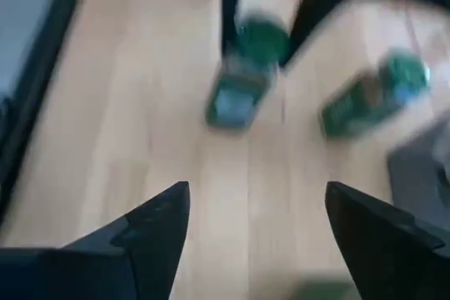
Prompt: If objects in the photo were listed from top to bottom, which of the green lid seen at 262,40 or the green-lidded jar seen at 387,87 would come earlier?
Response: The green lid

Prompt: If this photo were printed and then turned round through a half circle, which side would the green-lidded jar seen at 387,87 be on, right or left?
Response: Left

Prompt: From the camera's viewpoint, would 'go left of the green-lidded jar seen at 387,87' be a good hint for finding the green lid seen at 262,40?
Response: Yes

